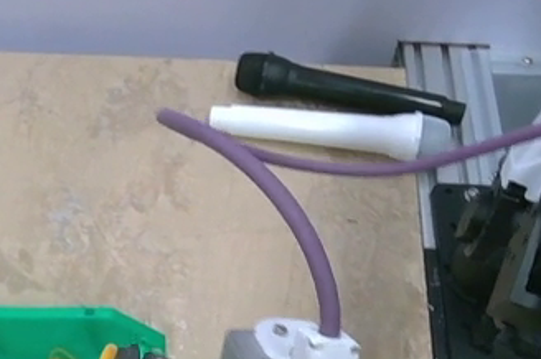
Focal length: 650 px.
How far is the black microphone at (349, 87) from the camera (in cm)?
65.3
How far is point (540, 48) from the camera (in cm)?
70.4
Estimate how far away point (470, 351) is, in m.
0.534
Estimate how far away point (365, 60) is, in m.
0.748
